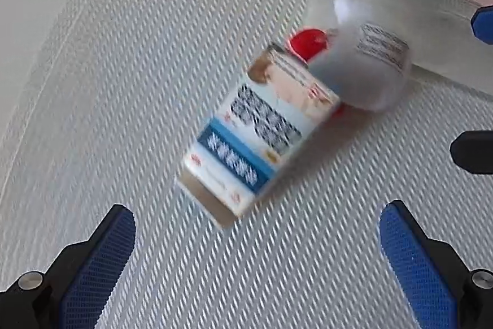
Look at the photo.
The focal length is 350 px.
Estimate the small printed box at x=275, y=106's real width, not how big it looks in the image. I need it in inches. 1.4in.
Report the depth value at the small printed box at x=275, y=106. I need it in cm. 13.4cm.
